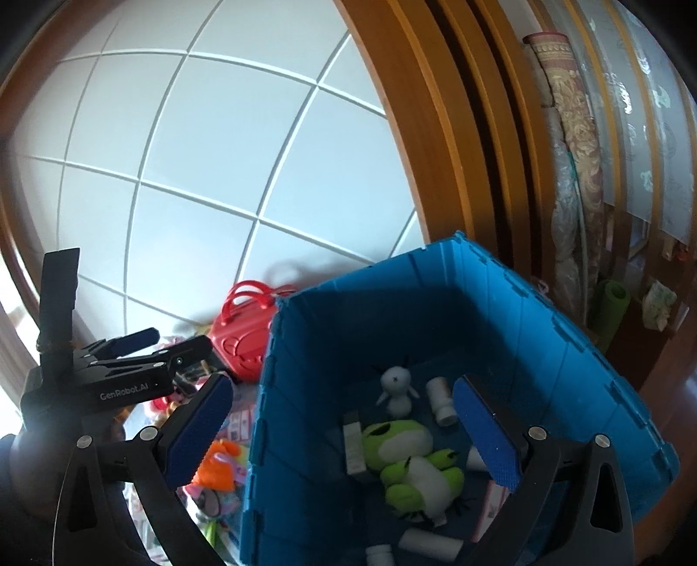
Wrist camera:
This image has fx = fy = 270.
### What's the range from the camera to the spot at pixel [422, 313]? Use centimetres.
59.4 cm

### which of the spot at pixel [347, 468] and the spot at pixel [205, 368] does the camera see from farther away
the spot at pixel [205, 368]

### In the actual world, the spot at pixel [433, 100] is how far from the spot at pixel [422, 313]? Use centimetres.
54.2 cm

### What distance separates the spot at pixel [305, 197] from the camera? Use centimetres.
72.3 cm

